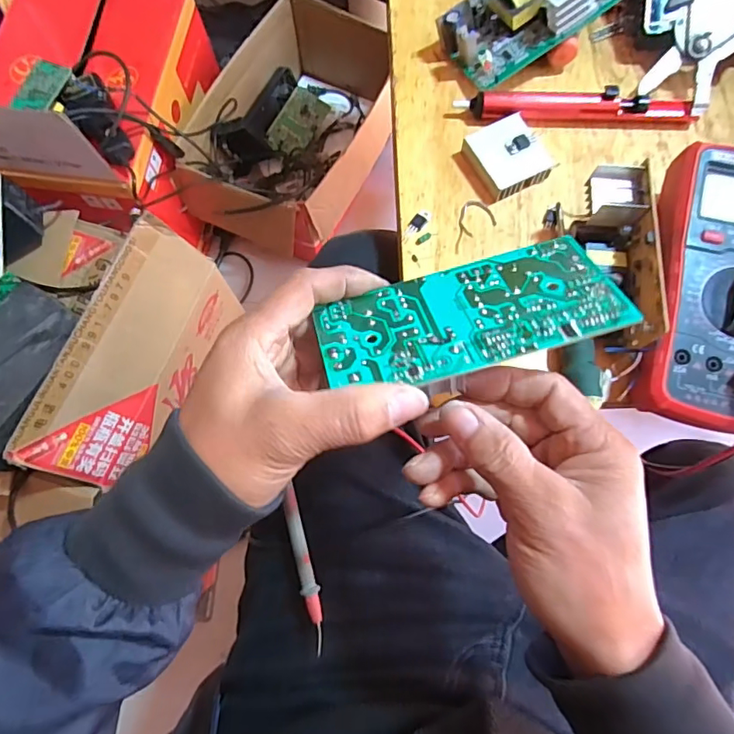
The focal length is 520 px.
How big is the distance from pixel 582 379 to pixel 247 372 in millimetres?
216

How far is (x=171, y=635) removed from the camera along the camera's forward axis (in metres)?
0.241

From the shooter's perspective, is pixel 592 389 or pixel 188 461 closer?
pixel 188 461

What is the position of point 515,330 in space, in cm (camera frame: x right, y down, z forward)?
(7.1, -1.8, 24.7)

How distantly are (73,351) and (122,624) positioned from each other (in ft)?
1.381

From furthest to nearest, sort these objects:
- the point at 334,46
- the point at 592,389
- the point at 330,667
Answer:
the point at 334,46
the point at 330,667
the point at 592,389

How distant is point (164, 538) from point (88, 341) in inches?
16.61

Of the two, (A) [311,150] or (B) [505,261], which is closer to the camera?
(B) [505,261]

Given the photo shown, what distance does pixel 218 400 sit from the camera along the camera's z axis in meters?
0.232

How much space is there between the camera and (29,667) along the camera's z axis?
21.6cm

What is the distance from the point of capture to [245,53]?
0.889 m

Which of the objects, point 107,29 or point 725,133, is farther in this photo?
point 107,29

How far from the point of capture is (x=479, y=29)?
0.419 meters

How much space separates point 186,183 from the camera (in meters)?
0.844

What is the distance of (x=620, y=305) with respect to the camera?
0.245m

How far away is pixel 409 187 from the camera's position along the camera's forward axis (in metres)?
0.401

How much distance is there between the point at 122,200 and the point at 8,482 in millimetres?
423

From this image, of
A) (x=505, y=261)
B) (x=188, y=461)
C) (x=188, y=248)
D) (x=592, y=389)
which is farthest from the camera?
(x=188, y=248)

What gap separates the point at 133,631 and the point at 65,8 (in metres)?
1.134

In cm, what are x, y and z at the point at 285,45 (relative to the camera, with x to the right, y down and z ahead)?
(-15.0, -59.5, 96.1)

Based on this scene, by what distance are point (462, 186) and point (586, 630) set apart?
0.308 metres

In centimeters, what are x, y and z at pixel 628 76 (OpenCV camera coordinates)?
(21.1, -23.5, 41.9)

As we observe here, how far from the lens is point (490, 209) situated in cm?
39.0
